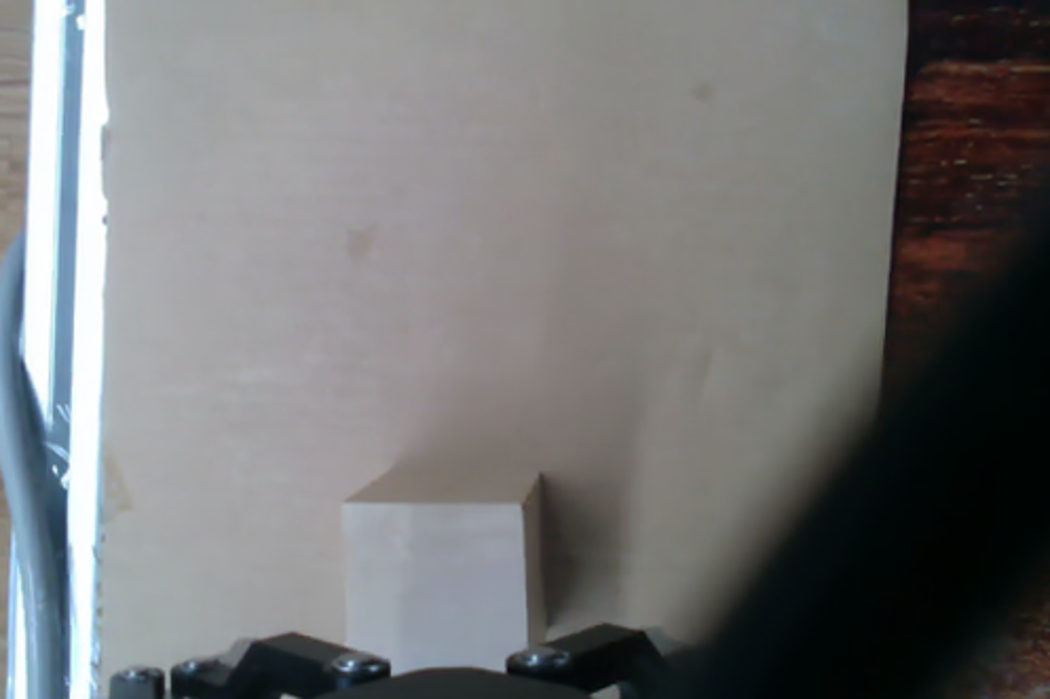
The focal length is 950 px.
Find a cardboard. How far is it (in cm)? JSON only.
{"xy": [503, 220], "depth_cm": 34.7}
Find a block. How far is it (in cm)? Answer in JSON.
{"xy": [442, 520], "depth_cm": 29.2}
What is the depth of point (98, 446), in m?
0.383
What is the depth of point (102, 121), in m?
0.374
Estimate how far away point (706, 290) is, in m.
0.337
